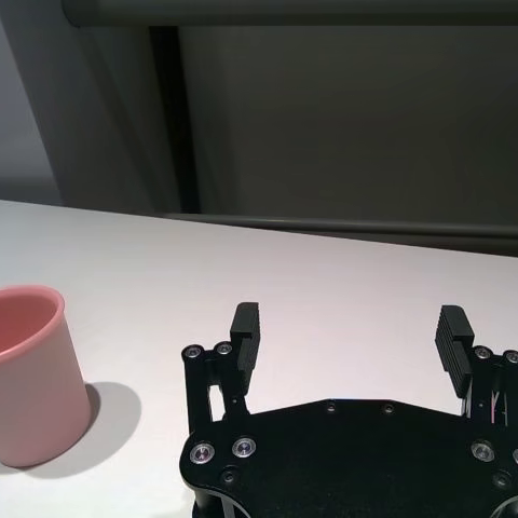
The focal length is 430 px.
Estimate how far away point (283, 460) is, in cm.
10.1
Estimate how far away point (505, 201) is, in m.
0.920
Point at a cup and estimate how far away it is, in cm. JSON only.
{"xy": [31, 405], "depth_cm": 21.8}
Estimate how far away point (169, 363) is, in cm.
30.7
